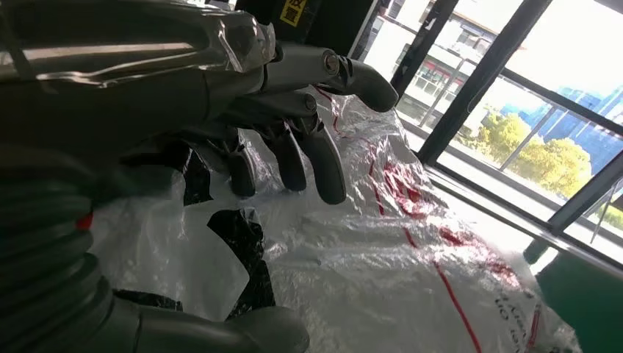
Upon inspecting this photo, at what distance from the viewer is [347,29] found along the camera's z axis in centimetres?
35.4

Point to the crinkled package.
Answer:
(411, 271)

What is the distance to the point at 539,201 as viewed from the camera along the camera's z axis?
101.46 inches

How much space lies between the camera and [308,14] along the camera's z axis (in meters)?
0.358

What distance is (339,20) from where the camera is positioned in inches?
13.87
